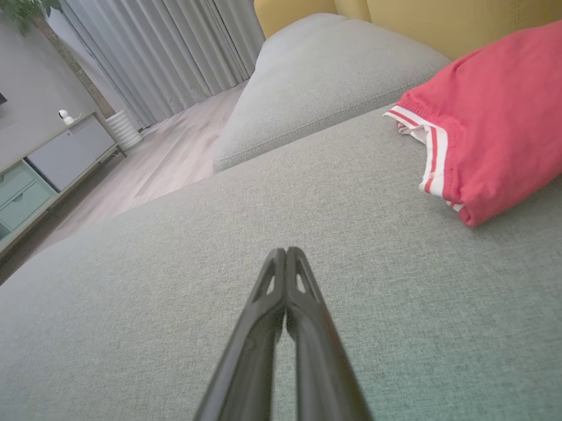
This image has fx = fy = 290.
Is the distance from the camera to the point at (96, 201) greater than the distance to the point at (30, 72)?
[A] Yes
[B] No
[B] No
Would you say the point at (193, 190) or the point at (112, 271) is farther from the camera?
[A] the point at (193, 190)
[B] the point at (112, 271)
[A] the point at (193, 190)
How far from the point at (30, 72) is the point at (415, 320)?
[A] 1.8 m
[B] 3.6 m
[B] 3.6 m
